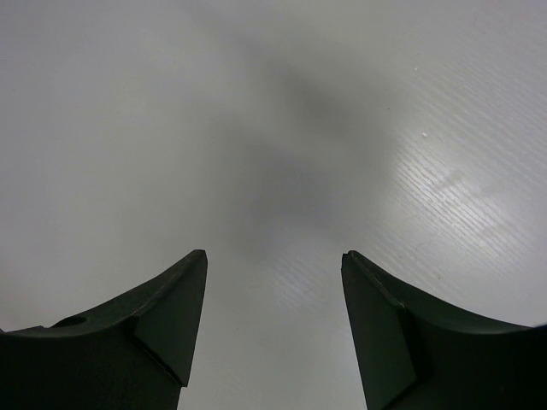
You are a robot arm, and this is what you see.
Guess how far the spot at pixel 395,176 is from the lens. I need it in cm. 23 centimeters.
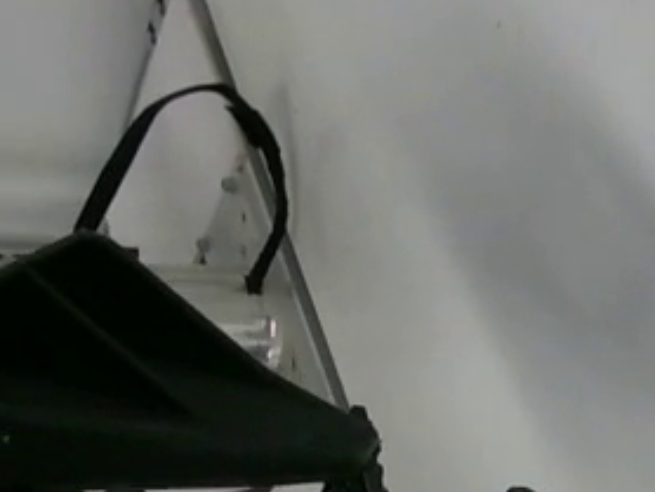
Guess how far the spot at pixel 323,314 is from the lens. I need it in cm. 54 centimeters.
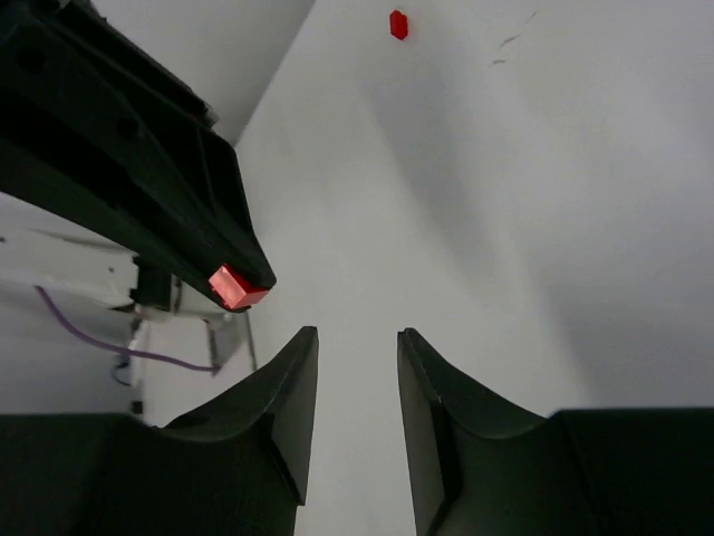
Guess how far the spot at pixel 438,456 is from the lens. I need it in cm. 8 centimeters.
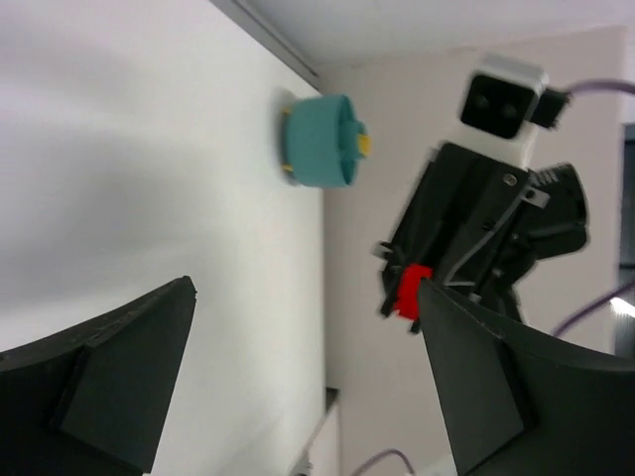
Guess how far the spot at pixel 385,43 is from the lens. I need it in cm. 73 centimeters.
